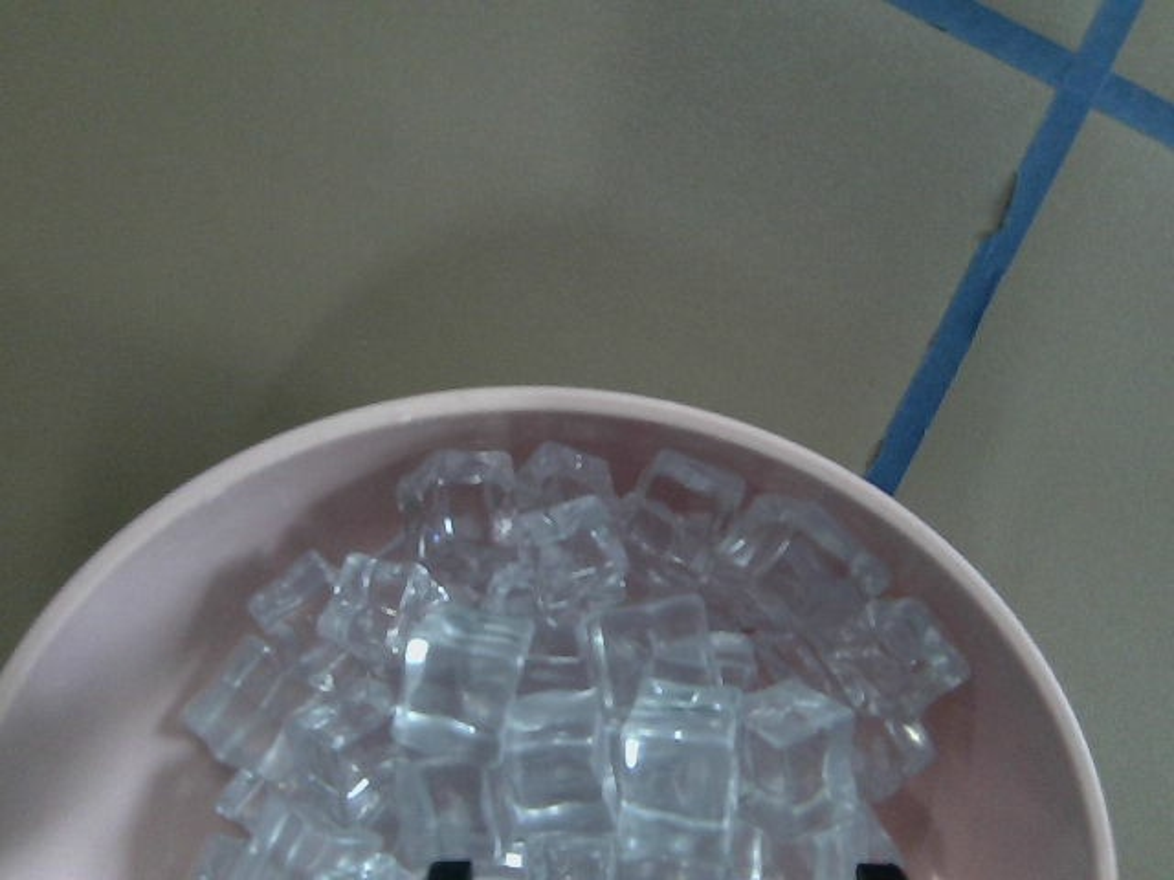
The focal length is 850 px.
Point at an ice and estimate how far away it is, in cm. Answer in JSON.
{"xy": [466, 651], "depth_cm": 17.1}
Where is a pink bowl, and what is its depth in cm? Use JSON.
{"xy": [107, 789], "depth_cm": 17.6}
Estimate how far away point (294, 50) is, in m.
0.218
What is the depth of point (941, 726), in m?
0.178
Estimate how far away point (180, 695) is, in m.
0.192
